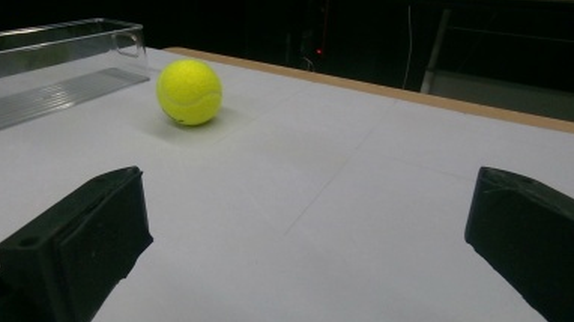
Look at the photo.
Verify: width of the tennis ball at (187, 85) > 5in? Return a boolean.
false

